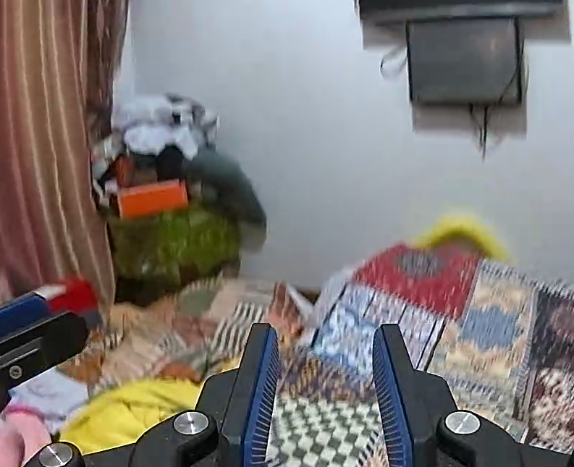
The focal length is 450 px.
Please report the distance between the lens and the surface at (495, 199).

1.48 metres.

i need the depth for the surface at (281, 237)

2.03 metres.

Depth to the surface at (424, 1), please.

1.34 metres.

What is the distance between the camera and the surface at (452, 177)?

1.54 metres.

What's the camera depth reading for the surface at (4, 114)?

1.63 metres.

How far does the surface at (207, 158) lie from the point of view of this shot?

1.82 metres.

